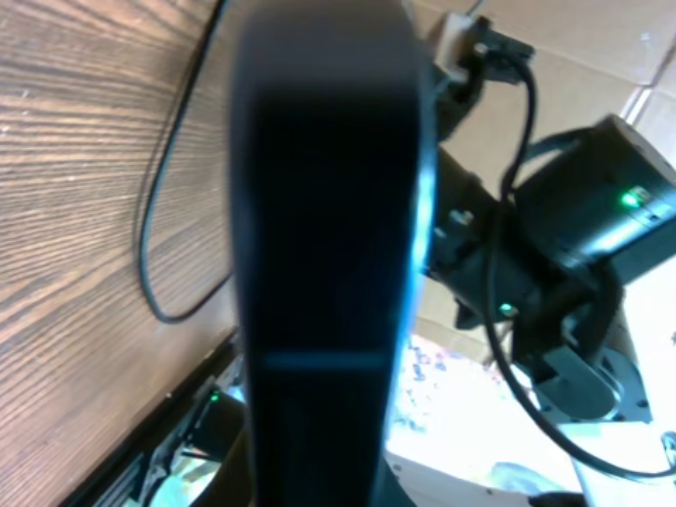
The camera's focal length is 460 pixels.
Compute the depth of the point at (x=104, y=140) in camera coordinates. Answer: 7.9 inches
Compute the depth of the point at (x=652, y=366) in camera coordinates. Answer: 37.3 inches
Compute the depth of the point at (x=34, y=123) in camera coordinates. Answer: 6.3 inches
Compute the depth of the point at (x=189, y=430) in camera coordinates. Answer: 17.3 inches
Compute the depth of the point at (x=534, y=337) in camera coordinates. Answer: 10.2 inches
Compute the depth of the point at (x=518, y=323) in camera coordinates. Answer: 10.5 inches
